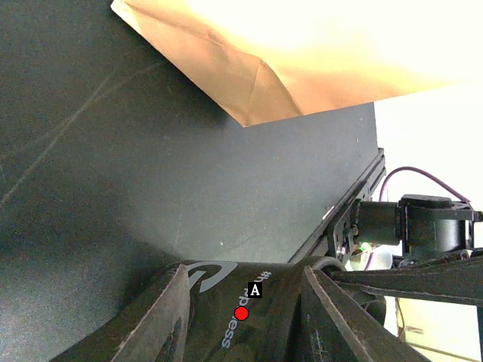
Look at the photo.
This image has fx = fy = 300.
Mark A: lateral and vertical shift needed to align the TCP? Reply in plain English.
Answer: Just 0.1 centimeters left and 1.4 centimeters down.
